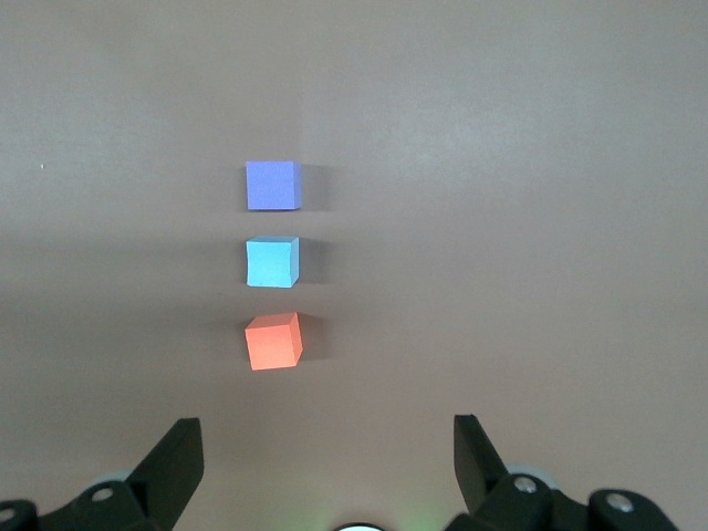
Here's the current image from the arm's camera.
Q: How much is the distance from point (x=486, y=144) to point (x=37, y=47)? Answer in cm. Number only.
A: 61.6
Q: How much is the distance from point (x=495, y=211) to point (x=73, y=268)? Answer in cm. Number only.
A: 61.8
Q: How much is the distance from point (x=523, y=179) to point (x=97, y=84)? Answer in cm. Number only.
A: 59.4
